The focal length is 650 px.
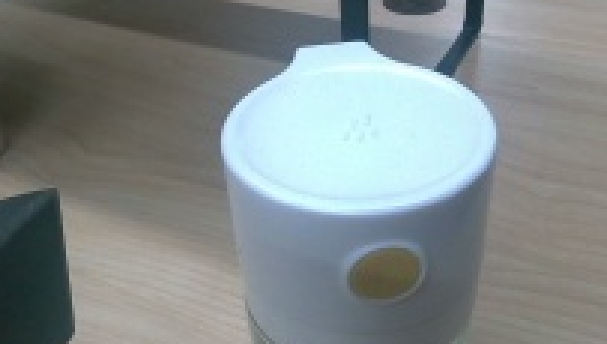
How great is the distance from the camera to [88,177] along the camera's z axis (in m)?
0.383

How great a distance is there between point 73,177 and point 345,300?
277 millimetres

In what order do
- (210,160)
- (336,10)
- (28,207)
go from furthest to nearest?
(336,10), (210,160), (28,207)

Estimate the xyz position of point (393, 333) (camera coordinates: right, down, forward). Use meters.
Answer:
(0.022, 0.039, 0.157)

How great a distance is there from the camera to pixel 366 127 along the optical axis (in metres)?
0.158

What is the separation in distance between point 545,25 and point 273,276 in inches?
16.97

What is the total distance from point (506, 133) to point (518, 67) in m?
0.086

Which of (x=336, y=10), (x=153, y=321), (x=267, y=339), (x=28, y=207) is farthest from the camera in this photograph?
(x=336, y=10)

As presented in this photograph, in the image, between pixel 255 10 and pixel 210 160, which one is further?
pixel 255 10

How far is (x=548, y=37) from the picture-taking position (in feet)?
1.629

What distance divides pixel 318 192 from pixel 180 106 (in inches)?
12.46

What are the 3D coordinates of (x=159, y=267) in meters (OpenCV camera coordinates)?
(-0.071, 0.048, 0.323)

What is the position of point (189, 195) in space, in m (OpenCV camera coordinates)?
(-0.064, 0.013, 0.366)

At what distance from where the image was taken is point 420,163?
5.76 inches

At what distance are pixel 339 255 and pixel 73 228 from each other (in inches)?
9.66

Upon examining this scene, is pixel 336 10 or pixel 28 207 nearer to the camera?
pixel 28 207

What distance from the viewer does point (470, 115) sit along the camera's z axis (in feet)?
0.517

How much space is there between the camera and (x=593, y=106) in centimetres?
41.9

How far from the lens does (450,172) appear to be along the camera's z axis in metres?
0.143

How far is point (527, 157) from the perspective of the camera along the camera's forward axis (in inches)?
14.93

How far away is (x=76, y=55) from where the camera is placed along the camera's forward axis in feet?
1.671

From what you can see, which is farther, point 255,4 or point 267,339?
point 255,4

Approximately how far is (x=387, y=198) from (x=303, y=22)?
0.419 metres
